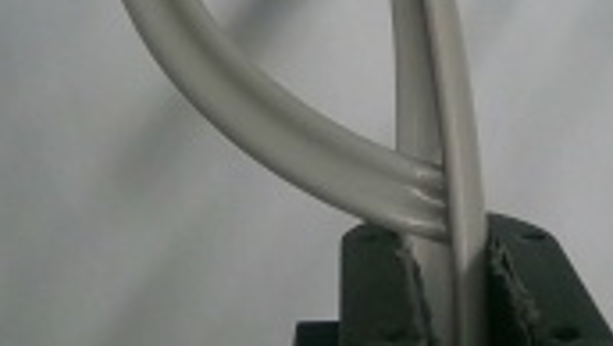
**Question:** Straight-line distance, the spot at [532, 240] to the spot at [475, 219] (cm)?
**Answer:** 0.8 cm

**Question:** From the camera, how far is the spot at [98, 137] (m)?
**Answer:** 0.172 m

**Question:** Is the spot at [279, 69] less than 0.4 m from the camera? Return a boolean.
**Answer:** true

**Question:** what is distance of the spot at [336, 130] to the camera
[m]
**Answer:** 0.098 m

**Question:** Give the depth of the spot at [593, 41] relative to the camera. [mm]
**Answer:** 208 mm

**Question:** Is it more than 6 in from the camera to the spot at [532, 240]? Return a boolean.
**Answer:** false

